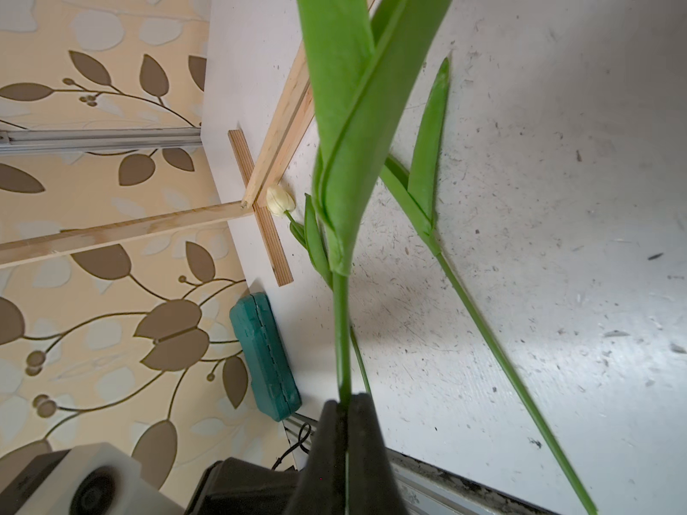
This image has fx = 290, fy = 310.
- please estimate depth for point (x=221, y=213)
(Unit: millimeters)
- Approximately 452 millimeters.
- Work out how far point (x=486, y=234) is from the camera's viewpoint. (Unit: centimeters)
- Close to 19.1 centimeters.
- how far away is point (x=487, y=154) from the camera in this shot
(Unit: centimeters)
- Depth: 17.8 centimeters.
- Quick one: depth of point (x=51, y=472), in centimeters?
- It's about 13.7 centimeters away.
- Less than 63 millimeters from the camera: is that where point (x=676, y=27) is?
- no
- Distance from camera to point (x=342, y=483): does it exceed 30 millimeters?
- yes
